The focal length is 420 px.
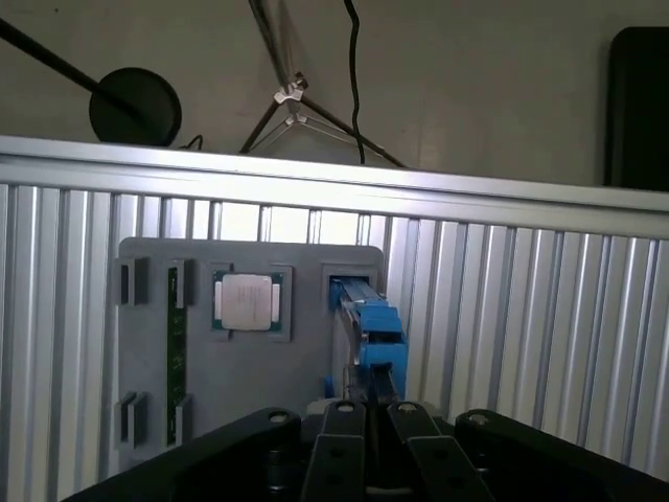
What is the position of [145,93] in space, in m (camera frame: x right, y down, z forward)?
(-0.503, -0.436, 1.098)

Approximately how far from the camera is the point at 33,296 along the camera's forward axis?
12.94 inches

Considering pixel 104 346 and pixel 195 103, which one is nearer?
pixel 104 346

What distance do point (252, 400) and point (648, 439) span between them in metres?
0.332

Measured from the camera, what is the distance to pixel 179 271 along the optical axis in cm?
30.2

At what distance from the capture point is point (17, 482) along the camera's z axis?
0.332 meters

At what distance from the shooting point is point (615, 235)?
1.130ft

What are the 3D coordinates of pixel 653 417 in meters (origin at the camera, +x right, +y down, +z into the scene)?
(0.269, 0.135, 0.344)

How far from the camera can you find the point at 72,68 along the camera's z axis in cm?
86.0

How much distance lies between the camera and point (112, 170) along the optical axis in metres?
0.328

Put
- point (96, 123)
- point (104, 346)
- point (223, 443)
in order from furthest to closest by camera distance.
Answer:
point (96, 123)
point (104, 346)
point (223, 443)

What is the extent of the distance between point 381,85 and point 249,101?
14.33 inches

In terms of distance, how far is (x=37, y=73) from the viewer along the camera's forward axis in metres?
1.127

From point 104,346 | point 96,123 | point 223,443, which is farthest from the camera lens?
point 96,123

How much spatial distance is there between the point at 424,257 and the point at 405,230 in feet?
0.090

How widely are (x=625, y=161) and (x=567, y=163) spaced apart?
136mm

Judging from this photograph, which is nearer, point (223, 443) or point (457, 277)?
point (223, 443)

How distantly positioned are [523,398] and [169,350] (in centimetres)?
28.5

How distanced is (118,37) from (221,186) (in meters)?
1.092

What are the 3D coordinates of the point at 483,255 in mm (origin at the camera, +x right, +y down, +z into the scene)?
(123, -1, 340)

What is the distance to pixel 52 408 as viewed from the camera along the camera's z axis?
1.086ft

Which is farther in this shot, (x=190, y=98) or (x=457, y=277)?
(x=190, y=98)

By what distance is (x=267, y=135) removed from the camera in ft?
3.543
